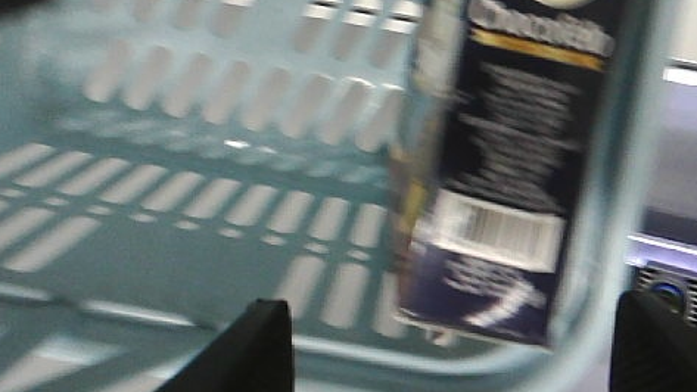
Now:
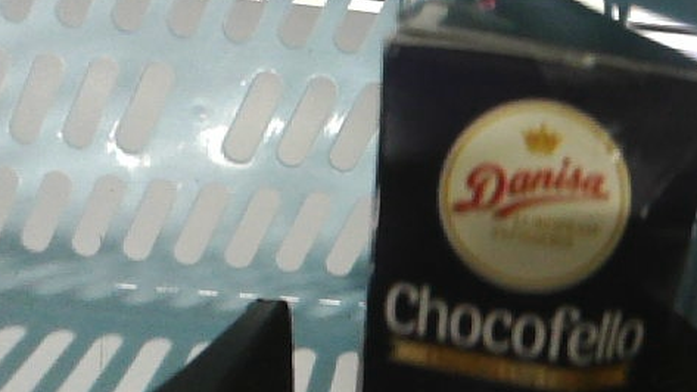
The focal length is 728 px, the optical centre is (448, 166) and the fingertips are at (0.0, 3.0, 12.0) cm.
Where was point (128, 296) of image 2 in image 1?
[236, 157]
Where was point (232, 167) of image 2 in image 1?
[299, 55]
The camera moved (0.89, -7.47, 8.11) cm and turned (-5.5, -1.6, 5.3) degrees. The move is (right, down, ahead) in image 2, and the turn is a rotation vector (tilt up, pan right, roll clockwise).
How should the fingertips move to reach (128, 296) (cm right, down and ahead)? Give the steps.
Match in image 1: (236, 157)
Lens distortion: small
Without the rotation = (236, 157) rotated by (5.5, 1.6, -5.3) degrees = (254, 106)
Shift in y = 106 - 296 = -190 px
Pixels from centre = 106 - 166 = -60 px
Depth = (focal length * move down - pixels from centre * move ahead) / shift = (728 * (-7.47) - (-60) * 8.11) / (-190) = (-5438.16 - (-486.6)) / (-190) = -4951.56 / (-190) = 26.1 cm
Right of the camera ≈ -11.3 cm
Down from the camera ≈ 4.6 cm
From the fingertips = (right, down, depth) - fingertips = (-11.3, 4.6, 26.1) - (0.0, 3.0, 12.0) = (-11.3, 1.6, 14.1) cm
Between the fingers? no
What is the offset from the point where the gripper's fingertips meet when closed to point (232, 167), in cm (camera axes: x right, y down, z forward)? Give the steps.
Match in image 1: (299, 55)
Lens distortion: small
Without the rotation = (299, 55) rotated by (5.5, 1.6, -5.3) degrees = (305, -3)
Shift in y = -3 - 167 = -170 px
Pixels from centre = -3 - 166 = -169 px
Depth = (focal length * move down - pixels from centre * move ahead) / shift = (728 * (-7.47) - (-169) * 8.11) / (-170) = (-5438.16 - (-1370.59)) / (-170) = -4067.57 / (-170) = 23.9 cm
Right of the camera = (x - centre x) * depth / focal length = (232 - 448) * 23.9 / 728 = -7.1 cm
Down from the camera = (y - centre y) * depth / focal length = (167 - 166) * 23.9 / 728 = 0.0 cm
From the fingertips = (right, down, depth) - fingertips = (-7.1, 0.0, 23.9) - (0.0, 3.0, 12.0) = (-7.1, -3.0, 11.9) cm
Between the fingers? no
